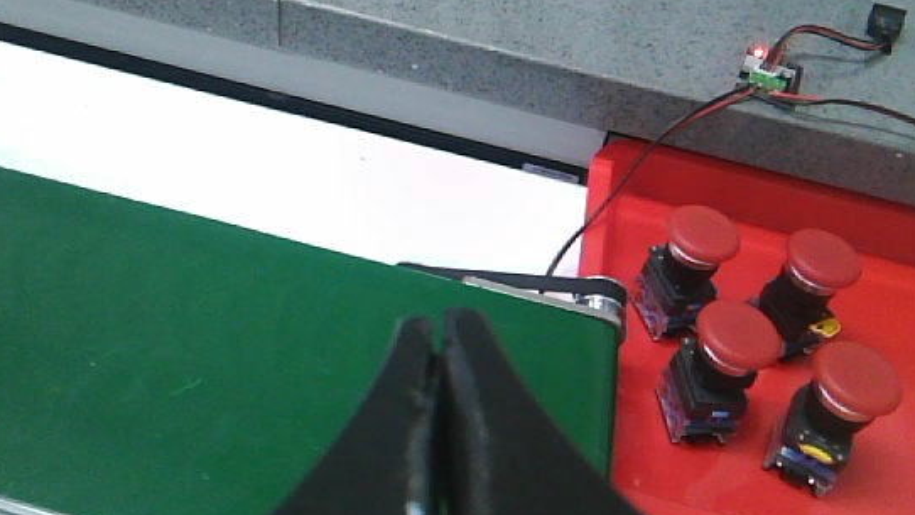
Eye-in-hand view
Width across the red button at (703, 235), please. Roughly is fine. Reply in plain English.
Best guess: 3 centimeters.

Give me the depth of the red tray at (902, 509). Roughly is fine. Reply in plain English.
Looks like 41 centimeters.

